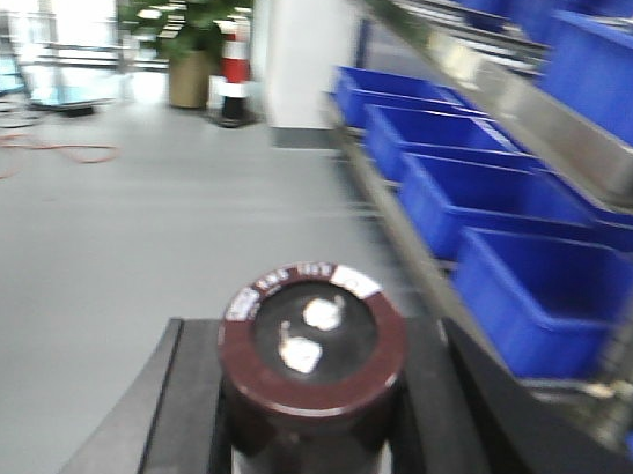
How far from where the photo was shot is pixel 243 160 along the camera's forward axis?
2.824 meters

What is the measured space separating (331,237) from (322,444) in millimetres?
2185

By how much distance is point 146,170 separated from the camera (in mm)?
2613

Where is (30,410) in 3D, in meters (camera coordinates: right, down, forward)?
(-0.702, 0.427, 1.434)

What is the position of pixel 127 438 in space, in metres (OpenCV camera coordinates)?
(-0.029, 0.031, 0.090)

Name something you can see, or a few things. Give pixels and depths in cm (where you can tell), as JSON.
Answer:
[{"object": "blue bins", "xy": [541, 291], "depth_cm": 158.9}, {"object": "cylindrical capacitor", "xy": [313, 380], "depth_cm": 10.1}, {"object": "shelf", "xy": [541, 126]}]

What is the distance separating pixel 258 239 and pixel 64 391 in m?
0.922

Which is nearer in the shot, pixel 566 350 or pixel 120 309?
pixel 566 350

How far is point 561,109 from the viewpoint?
3.310 feet

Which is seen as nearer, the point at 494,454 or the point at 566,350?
the point at 494,454

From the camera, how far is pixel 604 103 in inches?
36.99

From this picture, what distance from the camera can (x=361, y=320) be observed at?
0.357ft

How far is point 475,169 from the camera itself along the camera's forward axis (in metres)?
1.921

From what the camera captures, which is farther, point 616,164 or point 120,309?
point 120,309

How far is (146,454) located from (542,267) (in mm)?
1610

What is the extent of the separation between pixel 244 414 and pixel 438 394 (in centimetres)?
3.4

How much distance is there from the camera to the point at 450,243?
1.648m

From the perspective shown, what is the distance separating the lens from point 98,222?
214.0cm
